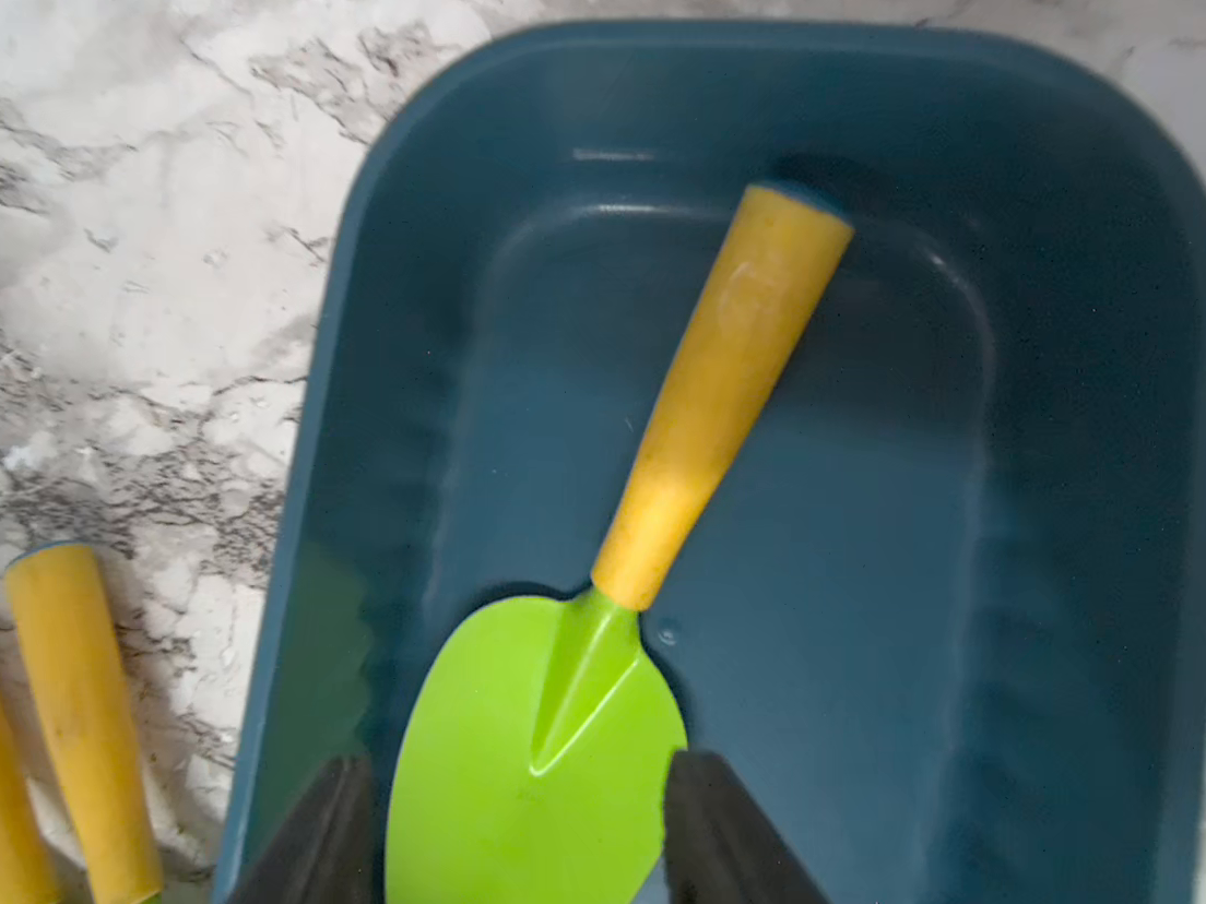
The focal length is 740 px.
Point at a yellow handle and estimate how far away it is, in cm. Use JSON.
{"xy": [789, 240], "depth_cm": 16.1}
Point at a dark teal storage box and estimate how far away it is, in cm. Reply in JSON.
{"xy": [934, 618], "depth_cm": 17.8}
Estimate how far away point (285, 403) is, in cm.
23.5
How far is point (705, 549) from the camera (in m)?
0.194
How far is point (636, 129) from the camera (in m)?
0.177
